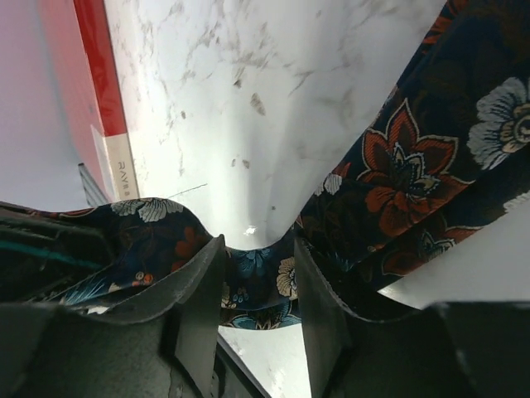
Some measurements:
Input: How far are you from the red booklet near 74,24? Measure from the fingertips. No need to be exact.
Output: Around 234mm.
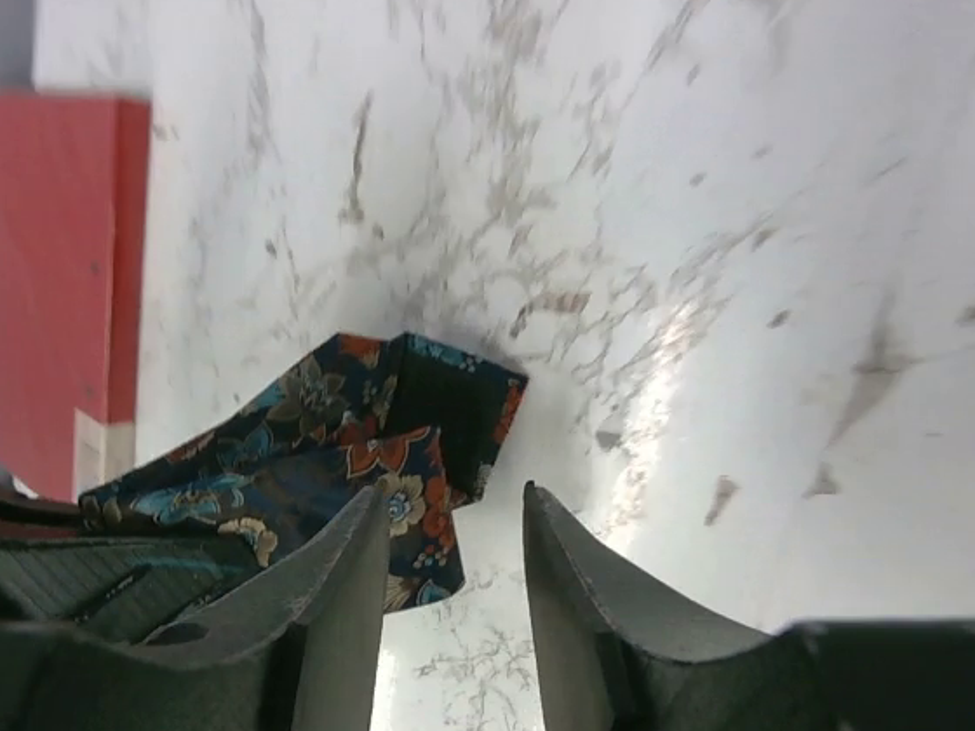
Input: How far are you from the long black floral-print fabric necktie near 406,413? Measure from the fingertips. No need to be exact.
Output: Around 149mm.
